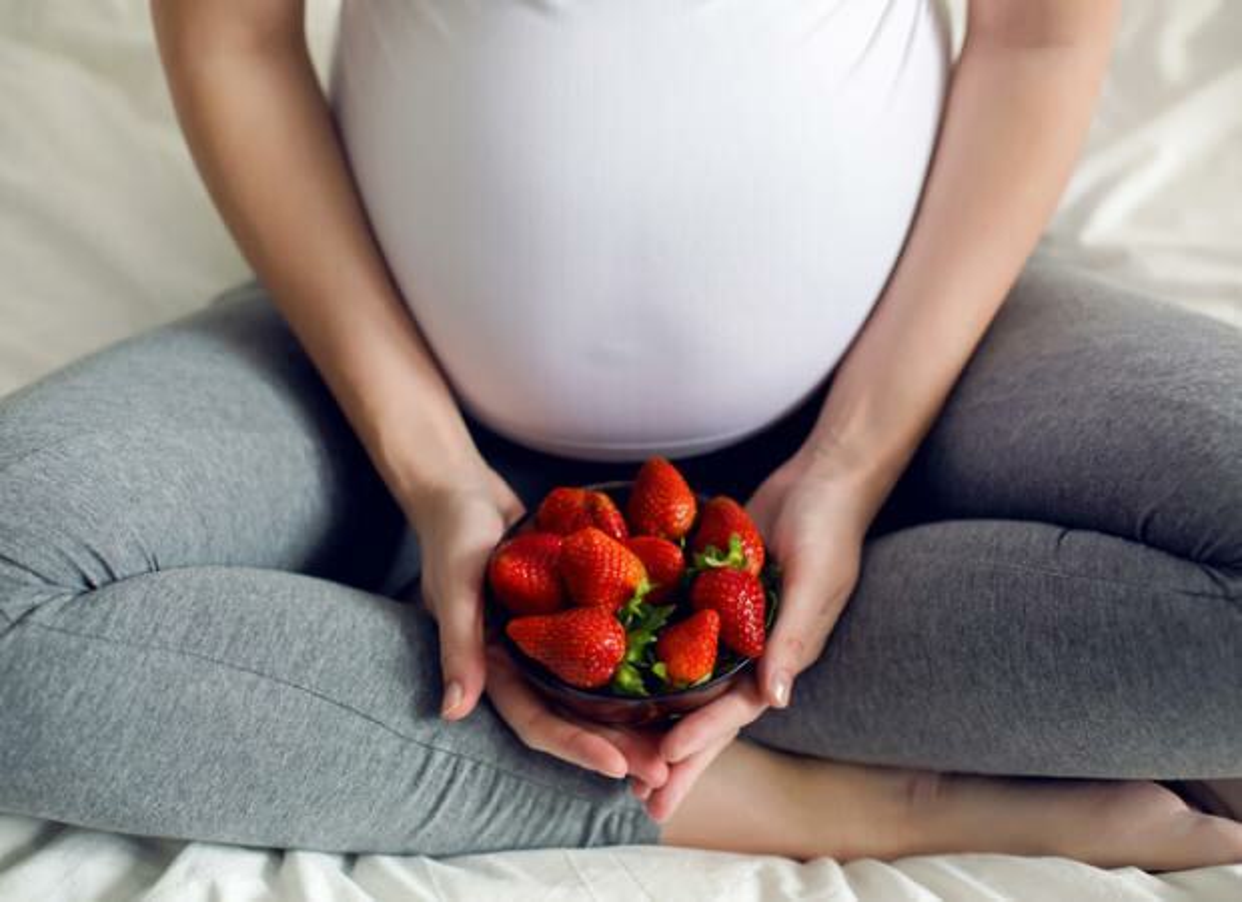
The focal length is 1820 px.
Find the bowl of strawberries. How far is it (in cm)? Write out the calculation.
Location: (634, 596)
Endpoints: (485, 602), (778, 588)
Size in pixels = sqrt((778 - 485)^2 + (602 - 588)^2) = 293 px
Real size: about 12.0 cm
Depth = focal length * real size / size in pixels = 1820 * 12.0 / 293 = 74.5 cm
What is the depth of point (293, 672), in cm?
76.4
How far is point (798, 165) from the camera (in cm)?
82.0
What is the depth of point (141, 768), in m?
0.745
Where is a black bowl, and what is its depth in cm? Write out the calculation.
Location: (603, 696)
Endpoints: (489, 628), (746, 672)
Size in pixels = sqrt((746 - 489)^2 + (672 - 628)^2) = 261 px
Real size: about 10.6 cm
Depth = focal length * real size / size in pixels = 1820 * 10.6 / 261 = 73.9 cm
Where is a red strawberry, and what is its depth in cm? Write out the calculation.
Location: (573, 644)
Endpoints: (505, 628), (624, 656)
Size in pixels = sqrt((624 - 505)^2 + (656 - 628)^2) = 122 px
Real size: about 4.8 cm
Depth = focal length * real size / size in pixels = 1820 * 4.8 / 122 = 71.6 cm
